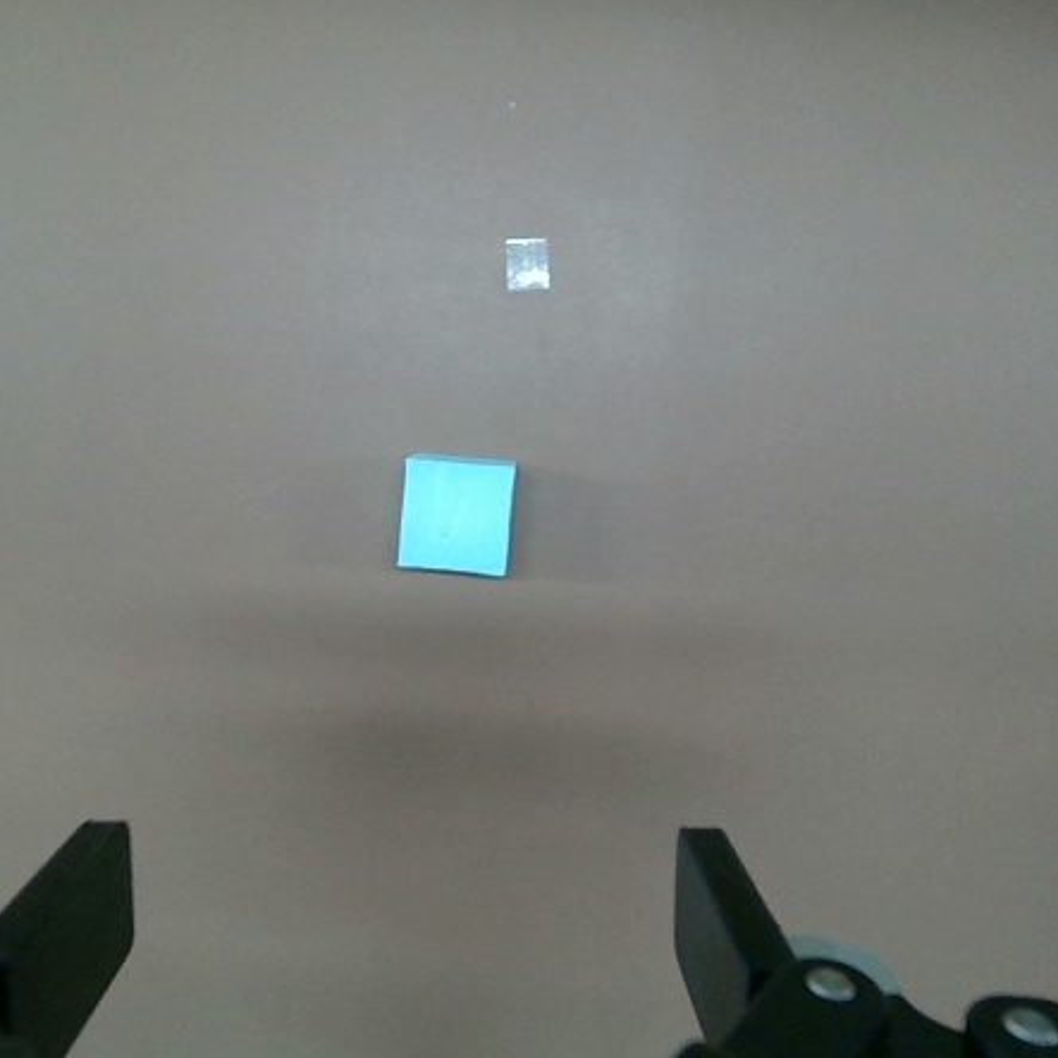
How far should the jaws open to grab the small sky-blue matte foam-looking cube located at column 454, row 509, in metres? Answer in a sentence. To fit around the small sky-blue matte foam-looking cube located at column 454, row 509, the fingers should spread 0.060m.
